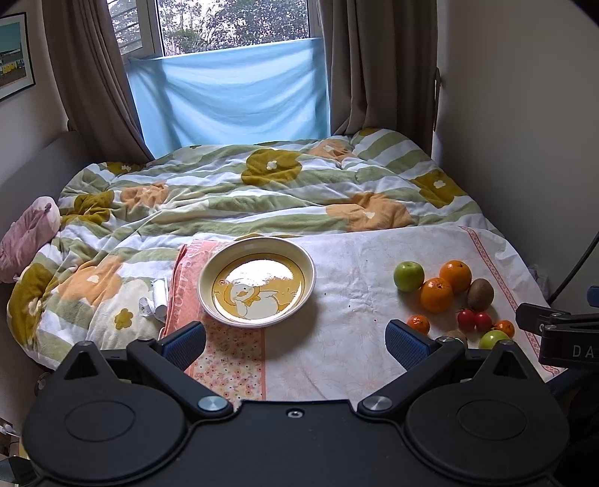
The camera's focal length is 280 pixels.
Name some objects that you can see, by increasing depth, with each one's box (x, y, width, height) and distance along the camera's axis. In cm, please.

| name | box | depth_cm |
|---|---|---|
| green apple | [479, 330, 32, 20] | 32.3 |
| orange fruit | [493, 320, 22, 19] | 34.3 |
| red fruit | [474, 312, 19, 21] | 36.3 |
| orange fruit | [406, 315, 24, 20] | 37.2 |
| red fruit | [457, 309, 19, 23] | 37.6 |
| brown kiwi | [467, 278, 27, 34] | 38.7 |
| orange fruit | [420, 277, 33, 36] | 39.4 |
| orange fruit | [439, 260, 33, 34] | 41.3 |
| green apple | [393, 261, 32, 31] | 42.5 |
| yellow duck bowl | [198, 237, 118, 91] | 48.1 |
| floral striped duvet | [8, 129, 486, 239] | 95.4 |
| brown curtain | [319, 0, 118, 155] | 103.4 |
| light blue cloth | [127, 38, 203, 119] | 139.1 |

